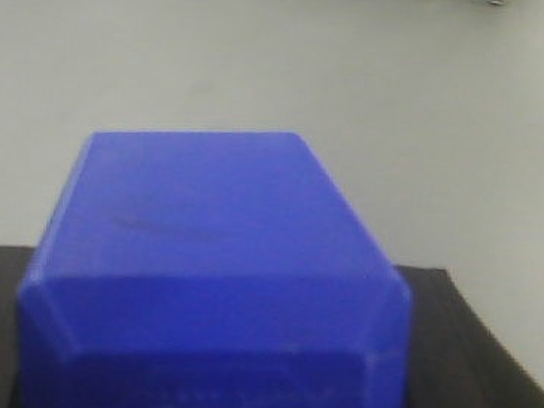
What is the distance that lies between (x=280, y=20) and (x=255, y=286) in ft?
7.565

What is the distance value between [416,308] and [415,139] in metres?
1.871

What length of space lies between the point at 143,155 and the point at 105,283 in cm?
4.1

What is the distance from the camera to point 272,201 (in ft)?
0.344

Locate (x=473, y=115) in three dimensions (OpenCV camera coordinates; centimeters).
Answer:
(53.3, -24.0, 203.9)

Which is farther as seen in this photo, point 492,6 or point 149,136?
point 492,6

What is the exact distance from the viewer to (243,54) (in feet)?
6.978

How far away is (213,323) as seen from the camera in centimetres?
7.9

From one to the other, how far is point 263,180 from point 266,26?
7.299 feet

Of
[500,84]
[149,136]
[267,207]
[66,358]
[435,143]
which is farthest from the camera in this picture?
[500,84]

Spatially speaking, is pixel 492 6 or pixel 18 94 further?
pixel 492 6

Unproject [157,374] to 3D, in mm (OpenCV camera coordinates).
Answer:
(-12, 17, 76)

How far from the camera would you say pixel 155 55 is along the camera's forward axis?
6.744 feet

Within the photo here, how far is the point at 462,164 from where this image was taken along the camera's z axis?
1.878m

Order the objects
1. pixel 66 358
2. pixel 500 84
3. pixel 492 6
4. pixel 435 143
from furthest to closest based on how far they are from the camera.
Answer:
pixel 492 6, pixel 500 84, pixel 435 143, pixel 66 358

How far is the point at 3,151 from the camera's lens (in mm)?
1668

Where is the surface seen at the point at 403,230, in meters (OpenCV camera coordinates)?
(0.285, 0.055, 1.676)

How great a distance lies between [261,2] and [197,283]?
240.2 cm

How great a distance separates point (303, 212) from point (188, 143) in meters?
0.032

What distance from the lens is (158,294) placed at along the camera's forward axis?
0.081 m

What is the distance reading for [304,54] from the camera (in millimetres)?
2168

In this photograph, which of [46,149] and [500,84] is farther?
[500,84]

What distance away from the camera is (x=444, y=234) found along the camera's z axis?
5.477 feet
